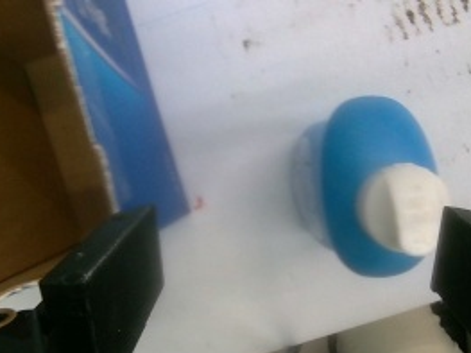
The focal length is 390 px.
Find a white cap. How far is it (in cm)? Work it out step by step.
Location: (403, 201)
Edges: (389, 248), (413, 166)
Apparent size = √((413 - 389)² + (248 - 166)²) = 85 px
True size ≈ 3.2 cm
Distance from the camera = focal length × true size / apparent size = 390 × 3.2 / 85 = 14.7 cm
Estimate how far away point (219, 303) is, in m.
0.34
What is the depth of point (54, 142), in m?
0.32
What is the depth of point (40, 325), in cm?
6.7
